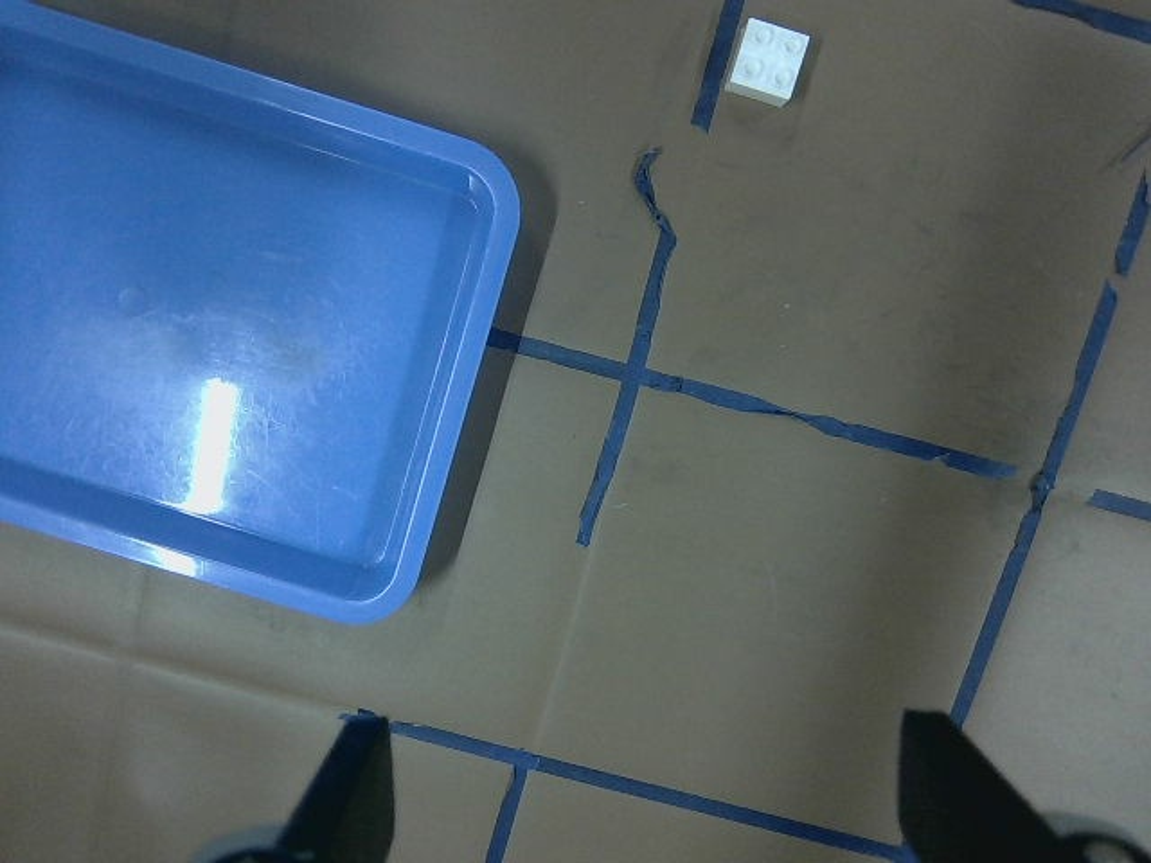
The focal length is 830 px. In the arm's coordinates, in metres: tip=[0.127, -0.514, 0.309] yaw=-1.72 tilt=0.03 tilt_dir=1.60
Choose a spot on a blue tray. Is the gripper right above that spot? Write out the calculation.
Blue tray: at (254, 265)
Spot straight below the gripper: (618, 480)
Offset right in the image ≈ -0.198 m
Offset up in the image ≈ 0.124 m
Image right, in the arm's axes = (cos(yaw), sin(yaw)) = (cos(-1.72), sin(-1.72)) = (-0.149, -0.989)
Image up, in the arm's axes = (-sin(yaw), cos(yaw)) = (0.989, -0.149)
Move = offset right * image right + offset up * image up = -0.198 * (-0.149, -0.989) + 0.124 * (0.989, -0.149) = (0.152, 0.177) m
New position = tip + move = (0.127, -0.514) + (0.152, 0.177) = (0.279, -0.337) m
Length of the move = sqrt(0.152^2 + 0.177^2) = 0.233 m
Lined up (within 0.02 m)? 0.233 >= 0.02, so no
